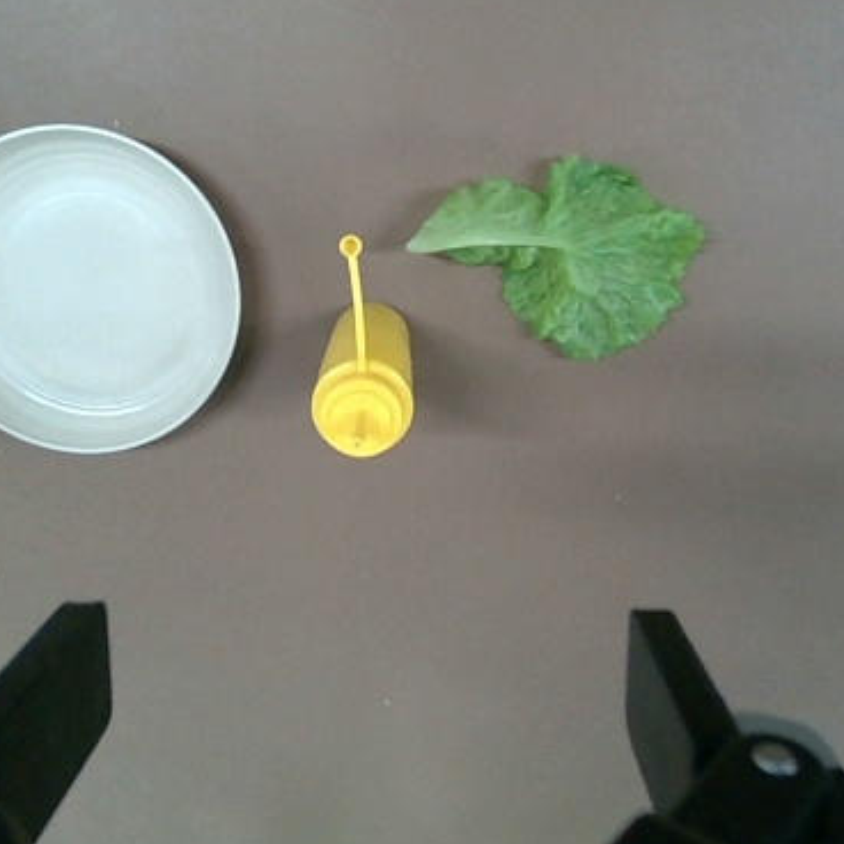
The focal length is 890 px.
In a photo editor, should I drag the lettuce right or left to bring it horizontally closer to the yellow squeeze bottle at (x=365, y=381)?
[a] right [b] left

b

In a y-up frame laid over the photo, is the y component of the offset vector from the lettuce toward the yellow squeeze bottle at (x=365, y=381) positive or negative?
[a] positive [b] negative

b

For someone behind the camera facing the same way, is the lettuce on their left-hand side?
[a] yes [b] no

b

